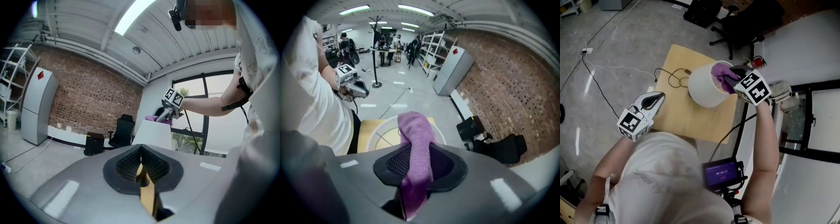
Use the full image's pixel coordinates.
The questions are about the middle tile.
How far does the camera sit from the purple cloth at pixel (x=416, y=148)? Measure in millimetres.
90 mm

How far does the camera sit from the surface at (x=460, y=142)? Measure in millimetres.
1333 mm

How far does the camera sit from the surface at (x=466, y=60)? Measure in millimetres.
1223 mm

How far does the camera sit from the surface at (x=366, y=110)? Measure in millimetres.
1162 mm

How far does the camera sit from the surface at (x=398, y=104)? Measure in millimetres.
1478 mm

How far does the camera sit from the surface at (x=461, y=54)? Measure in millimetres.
1102 mm

